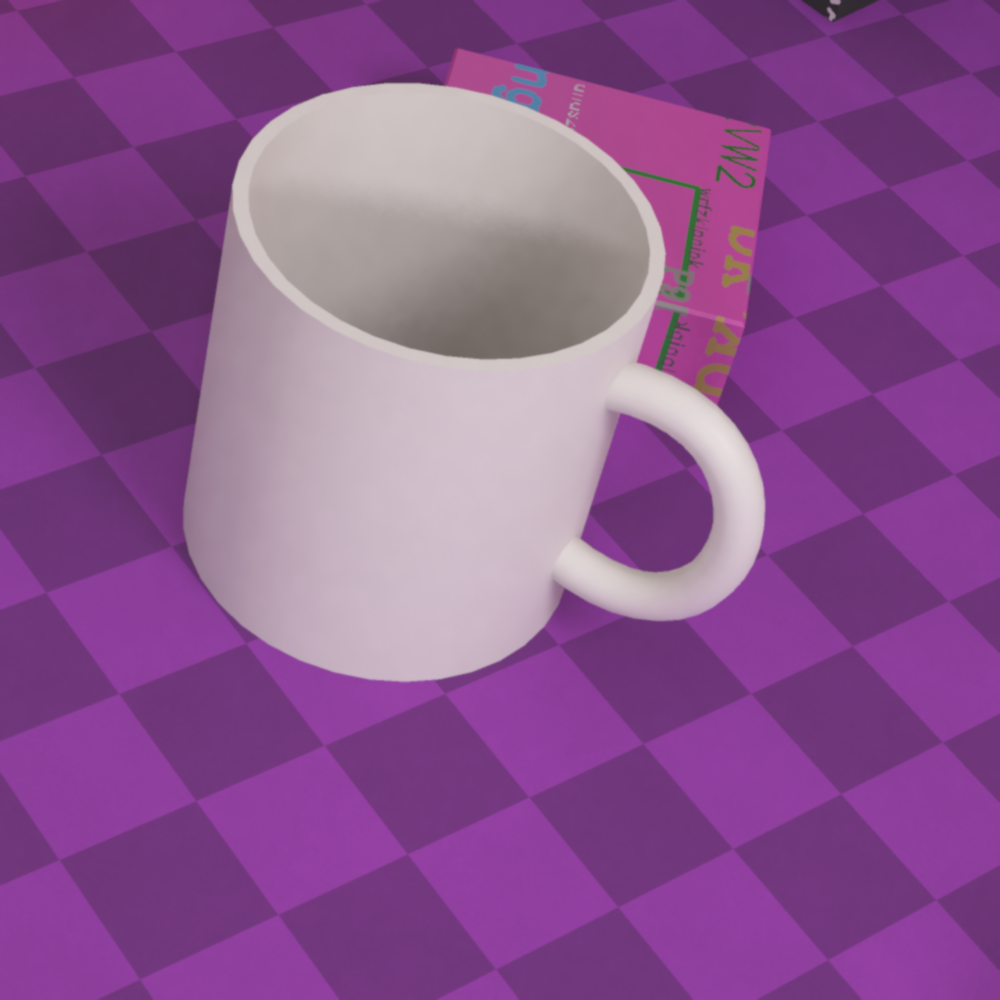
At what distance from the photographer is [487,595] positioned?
503mm

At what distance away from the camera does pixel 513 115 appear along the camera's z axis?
1.674ft

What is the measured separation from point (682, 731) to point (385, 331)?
4.35 inches

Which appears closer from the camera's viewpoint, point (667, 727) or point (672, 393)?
point (672, 393)

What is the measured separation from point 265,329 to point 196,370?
0.338 ft

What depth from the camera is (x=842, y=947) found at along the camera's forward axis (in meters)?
0.490

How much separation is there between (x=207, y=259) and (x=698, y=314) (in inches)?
4.58

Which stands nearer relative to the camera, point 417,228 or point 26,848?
point 26,848

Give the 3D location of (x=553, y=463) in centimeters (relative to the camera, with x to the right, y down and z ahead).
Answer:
(1.0, -0.7, 48.2)

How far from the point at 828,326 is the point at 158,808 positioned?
22.6 centimetres

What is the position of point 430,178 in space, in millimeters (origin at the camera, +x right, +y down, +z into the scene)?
(-14, -67, 524)

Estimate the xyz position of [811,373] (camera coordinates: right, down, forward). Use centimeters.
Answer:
(7.5, -3.0, 60.8)

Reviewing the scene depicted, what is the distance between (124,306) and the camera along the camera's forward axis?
0.577 m

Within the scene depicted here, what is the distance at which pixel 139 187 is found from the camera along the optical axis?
23.90 inches

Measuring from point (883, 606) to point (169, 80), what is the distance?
22.7 centimetres

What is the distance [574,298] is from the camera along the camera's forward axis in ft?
1.725

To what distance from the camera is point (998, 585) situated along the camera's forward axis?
0.569 meters

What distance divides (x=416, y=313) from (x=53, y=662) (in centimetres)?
11.3

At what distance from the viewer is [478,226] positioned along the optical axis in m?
0.531

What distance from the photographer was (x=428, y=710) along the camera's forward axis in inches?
20.13

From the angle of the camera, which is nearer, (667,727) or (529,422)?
(529,422)
